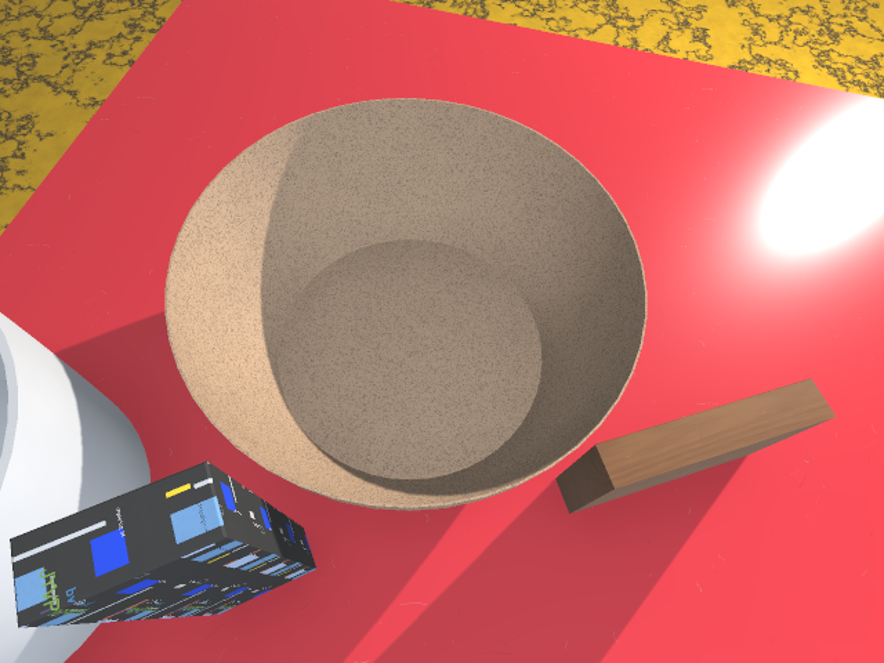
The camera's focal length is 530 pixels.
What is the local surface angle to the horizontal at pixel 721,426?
0°

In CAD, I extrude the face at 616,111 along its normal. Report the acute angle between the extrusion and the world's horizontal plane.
90°

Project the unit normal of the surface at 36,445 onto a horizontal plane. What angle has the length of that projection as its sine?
89°

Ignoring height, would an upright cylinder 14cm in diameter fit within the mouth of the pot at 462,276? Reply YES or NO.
YES

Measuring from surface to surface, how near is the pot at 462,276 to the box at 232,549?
1cm

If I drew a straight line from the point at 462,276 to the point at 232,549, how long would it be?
27cm

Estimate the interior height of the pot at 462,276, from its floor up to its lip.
11cm

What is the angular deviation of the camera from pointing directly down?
27°

